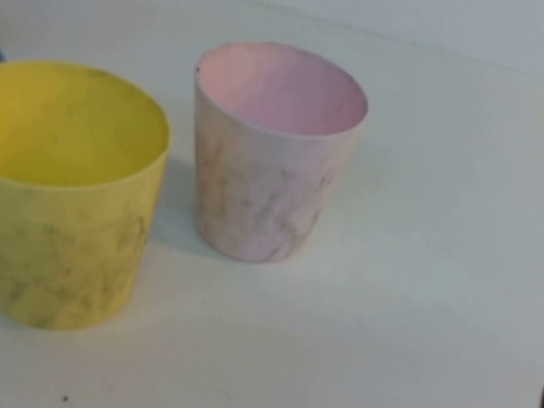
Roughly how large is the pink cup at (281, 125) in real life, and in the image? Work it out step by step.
Physical size: about 10.5 cm
Edge pixels: (281, 44), (281, 259)
Size in the image = 259 - 44 = 215 px
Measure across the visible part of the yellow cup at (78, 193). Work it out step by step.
Physical size: about 10.5 cm
Edge pixels: (78, 66), (78, 328)
Size in the image = 328 - 66 = 262 px
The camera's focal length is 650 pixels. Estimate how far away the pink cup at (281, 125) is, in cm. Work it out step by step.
Depth = focal length * physical size / size in the image = 650 * 10.5 / 215 = 31.7 cm
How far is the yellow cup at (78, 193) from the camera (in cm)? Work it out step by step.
Depth = focal length * physical size / size in the image = 650 * 10.5 / 262 = 26.0 cm
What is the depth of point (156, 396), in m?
0.260
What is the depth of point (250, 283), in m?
0.319
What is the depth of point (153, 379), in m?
0.266
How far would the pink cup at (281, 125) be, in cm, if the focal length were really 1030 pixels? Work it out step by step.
Depth = focal length * physical size / size in the image = 1030 * 10.5 / 215 = 50.3 cm
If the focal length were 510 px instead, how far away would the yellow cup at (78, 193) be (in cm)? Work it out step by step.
Depth = focal length * physical size / size in the image = 510 * 10.5 / 262 = 20.4 cm
